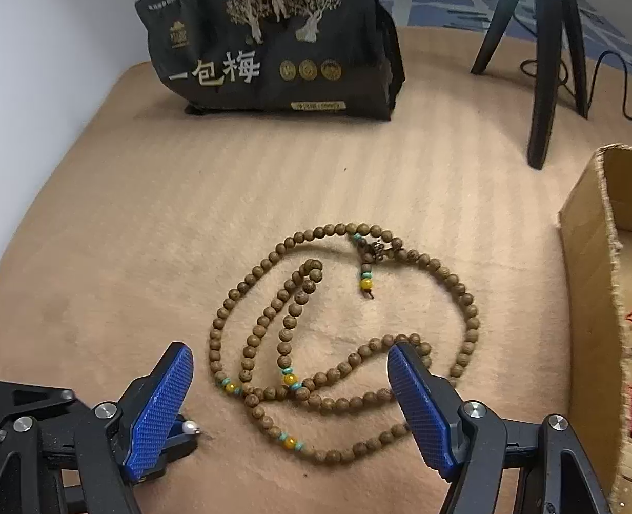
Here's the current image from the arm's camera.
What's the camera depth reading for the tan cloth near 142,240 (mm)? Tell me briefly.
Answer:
It's 217 mm away.
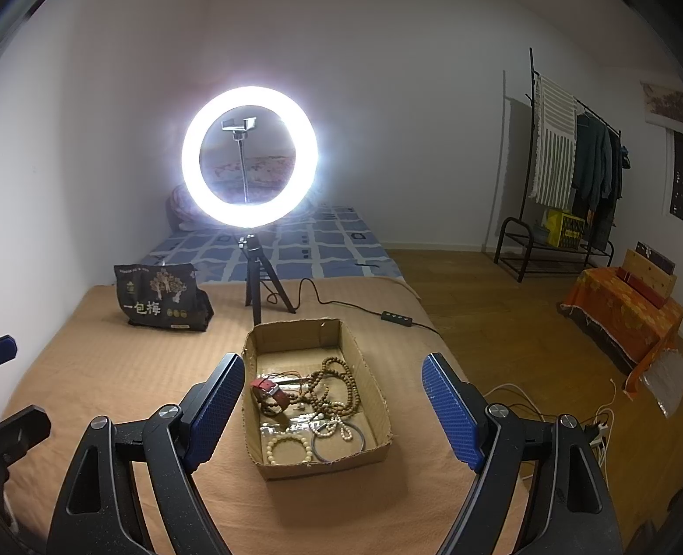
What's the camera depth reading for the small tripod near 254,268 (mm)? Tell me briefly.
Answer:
It's 501 mm away.
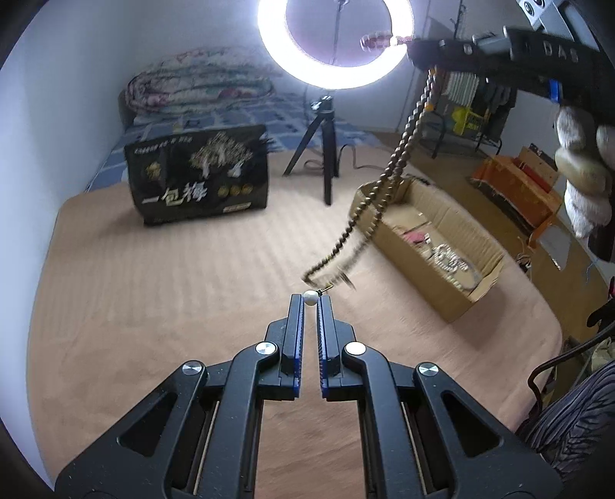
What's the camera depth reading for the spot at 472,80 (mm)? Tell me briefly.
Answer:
It's 1345 mm away.
